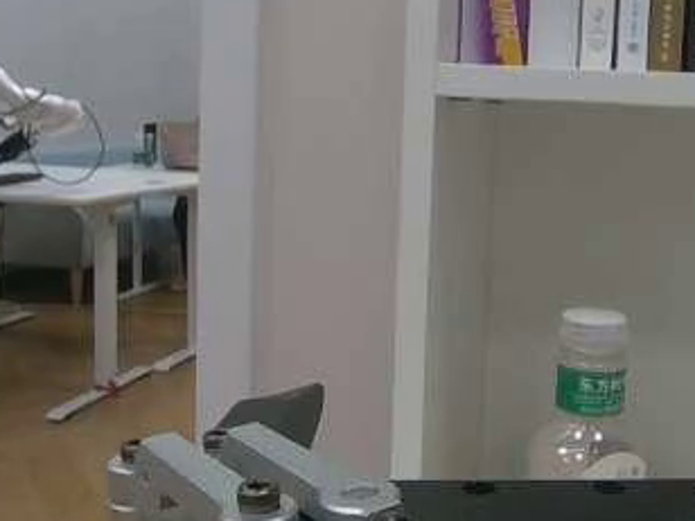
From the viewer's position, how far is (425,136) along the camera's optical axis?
49.1cm

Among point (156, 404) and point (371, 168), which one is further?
point (156, 404)

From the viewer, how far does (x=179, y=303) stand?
4.645m

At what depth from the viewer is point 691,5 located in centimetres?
48.2

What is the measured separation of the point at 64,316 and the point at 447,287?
13.283ft

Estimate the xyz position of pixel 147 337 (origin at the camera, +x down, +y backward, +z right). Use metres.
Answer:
(0.326, -4.044, -0.850)

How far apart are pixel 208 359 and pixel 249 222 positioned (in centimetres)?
13.1

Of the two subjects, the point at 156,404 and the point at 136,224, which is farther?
the point at 136,224

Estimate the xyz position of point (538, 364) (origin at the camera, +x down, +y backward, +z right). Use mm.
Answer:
(87, -734, 160)

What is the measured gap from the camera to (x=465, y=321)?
0.637m

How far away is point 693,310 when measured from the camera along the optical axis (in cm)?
68.8

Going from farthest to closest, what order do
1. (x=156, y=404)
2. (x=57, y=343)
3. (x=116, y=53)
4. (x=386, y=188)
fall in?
(x=116, y=53) > (x=57, y=343) > (x=156, y=404) > (x=386, y=188)

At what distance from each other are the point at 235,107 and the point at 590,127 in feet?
1.000

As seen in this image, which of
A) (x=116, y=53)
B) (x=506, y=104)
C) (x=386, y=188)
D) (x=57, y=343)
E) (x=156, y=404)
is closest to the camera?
(x=506, y=104)

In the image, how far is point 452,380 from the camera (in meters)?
0.603

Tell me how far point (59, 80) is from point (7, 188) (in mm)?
1967

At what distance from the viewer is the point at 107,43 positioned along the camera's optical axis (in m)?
5.348

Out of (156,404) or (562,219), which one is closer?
(562,219)

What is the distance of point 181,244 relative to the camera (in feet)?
16.337

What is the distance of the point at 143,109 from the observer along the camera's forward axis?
223.39 inches

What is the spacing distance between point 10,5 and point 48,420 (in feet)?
8.236

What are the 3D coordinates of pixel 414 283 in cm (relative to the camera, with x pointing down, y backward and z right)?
(1.2, -50.4, 3.8)

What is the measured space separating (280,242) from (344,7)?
0.212m
